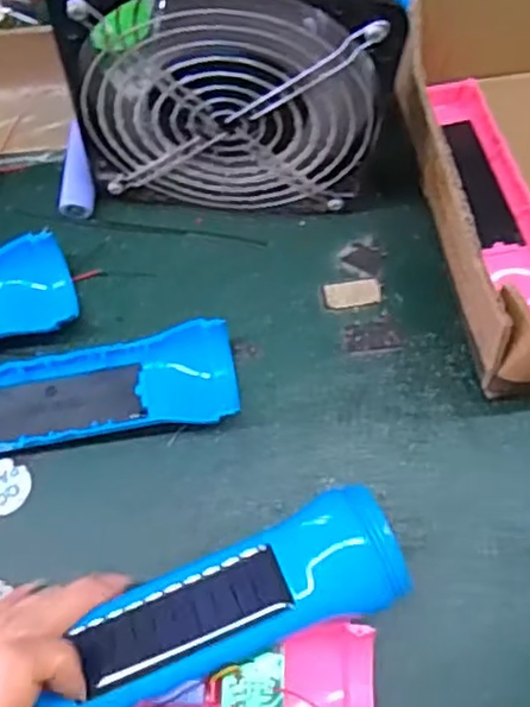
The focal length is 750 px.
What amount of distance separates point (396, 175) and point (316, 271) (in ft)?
0.241

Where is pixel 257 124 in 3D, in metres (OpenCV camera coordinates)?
(-0.004, -0.110, 0.359)

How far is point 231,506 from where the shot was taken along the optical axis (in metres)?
0.365

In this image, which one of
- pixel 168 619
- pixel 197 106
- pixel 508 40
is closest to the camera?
pixel 168 619

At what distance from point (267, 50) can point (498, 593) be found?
0.266 metres

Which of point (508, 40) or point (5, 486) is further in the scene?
point (508, 40)

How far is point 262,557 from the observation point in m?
0.306

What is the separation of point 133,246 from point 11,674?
0.234 meters

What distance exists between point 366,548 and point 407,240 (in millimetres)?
198

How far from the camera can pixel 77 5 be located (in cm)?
30.0

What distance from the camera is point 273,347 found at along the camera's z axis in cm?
40.0

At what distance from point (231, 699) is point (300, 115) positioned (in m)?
0.258

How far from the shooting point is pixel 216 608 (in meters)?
0.300

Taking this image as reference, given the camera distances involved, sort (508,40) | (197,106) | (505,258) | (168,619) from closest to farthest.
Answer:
(168,619) < (197,106) < (505,258) < (508,40)

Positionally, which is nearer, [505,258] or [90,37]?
[90,37]

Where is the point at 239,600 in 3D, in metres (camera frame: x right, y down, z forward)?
(-0.010, 0.098, 0.301)

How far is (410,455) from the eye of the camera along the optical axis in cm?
37.9

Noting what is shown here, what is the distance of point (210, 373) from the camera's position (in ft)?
1.265

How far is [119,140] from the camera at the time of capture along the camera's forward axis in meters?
0.372

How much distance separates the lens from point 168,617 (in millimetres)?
302

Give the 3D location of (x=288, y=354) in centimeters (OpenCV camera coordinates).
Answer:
(1.2, 0.1, 39.8)

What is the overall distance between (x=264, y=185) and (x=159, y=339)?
0.102m

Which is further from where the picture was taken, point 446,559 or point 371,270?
point 371,270
